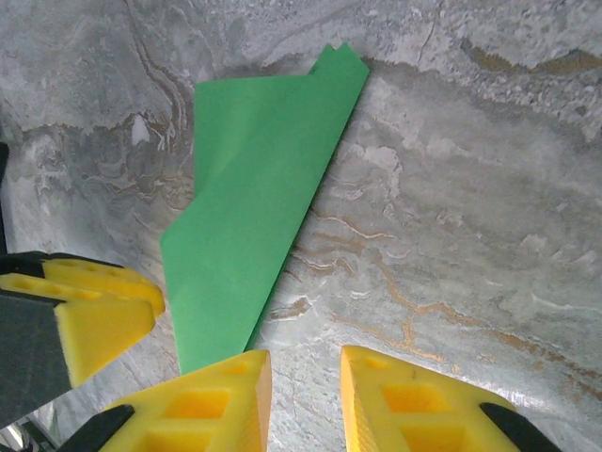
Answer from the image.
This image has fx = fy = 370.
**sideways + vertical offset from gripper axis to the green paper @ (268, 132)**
left: 1.5 cm, then up: 4.2 cm

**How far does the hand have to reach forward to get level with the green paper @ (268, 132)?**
8.4 cm

